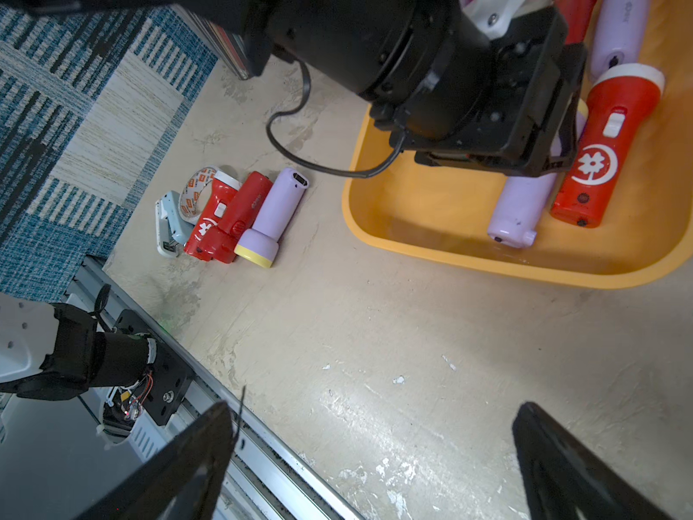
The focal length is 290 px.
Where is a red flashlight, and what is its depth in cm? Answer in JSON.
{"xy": [626, 92], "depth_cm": 23.3}
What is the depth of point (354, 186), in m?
0.29
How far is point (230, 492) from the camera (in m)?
0.31
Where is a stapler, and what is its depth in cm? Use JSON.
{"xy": [173, 228], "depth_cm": 44.6}
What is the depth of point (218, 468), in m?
0.09
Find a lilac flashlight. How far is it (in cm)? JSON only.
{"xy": [256, 248], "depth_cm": 35.2}
